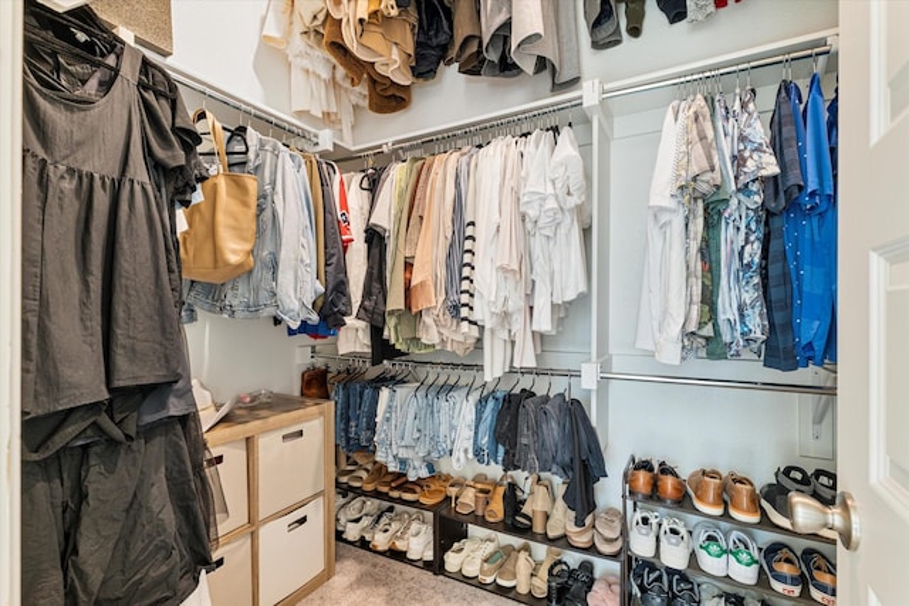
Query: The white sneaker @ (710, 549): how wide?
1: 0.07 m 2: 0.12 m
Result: 2
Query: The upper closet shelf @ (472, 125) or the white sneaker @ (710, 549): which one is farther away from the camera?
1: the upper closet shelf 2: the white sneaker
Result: 1
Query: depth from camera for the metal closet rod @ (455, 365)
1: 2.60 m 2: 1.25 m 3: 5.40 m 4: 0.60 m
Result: 1
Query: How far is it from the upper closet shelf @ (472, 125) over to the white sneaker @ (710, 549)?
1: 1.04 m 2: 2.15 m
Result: 2
